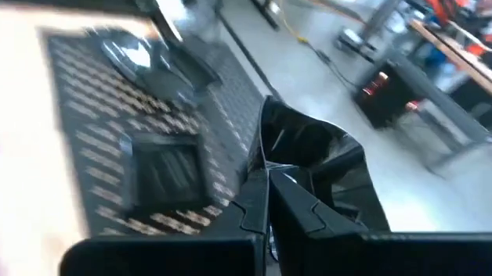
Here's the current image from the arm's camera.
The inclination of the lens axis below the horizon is 44°.
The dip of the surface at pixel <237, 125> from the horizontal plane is 1°.
